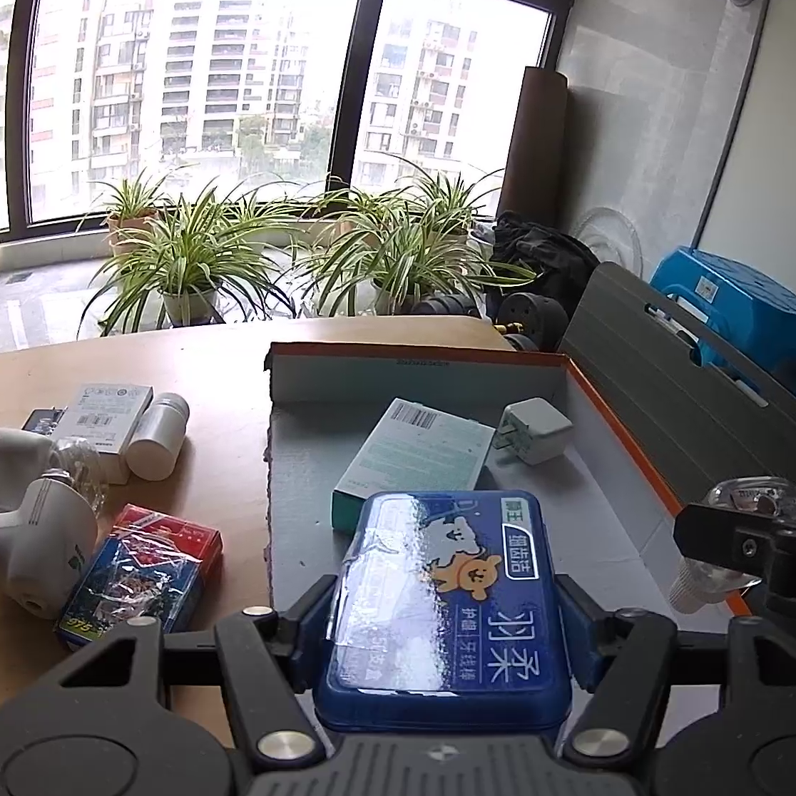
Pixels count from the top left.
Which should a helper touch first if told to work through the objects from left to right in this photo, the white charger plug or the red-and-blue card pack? The red-and-blue card pack.
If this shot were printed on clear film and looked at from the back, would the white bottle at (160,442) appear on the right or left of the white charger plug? Right.
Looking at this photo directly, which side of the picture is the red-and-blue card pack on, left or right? Left.
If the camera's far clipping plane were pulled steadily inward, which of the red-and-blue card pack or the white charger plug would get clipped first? The white charger plug.
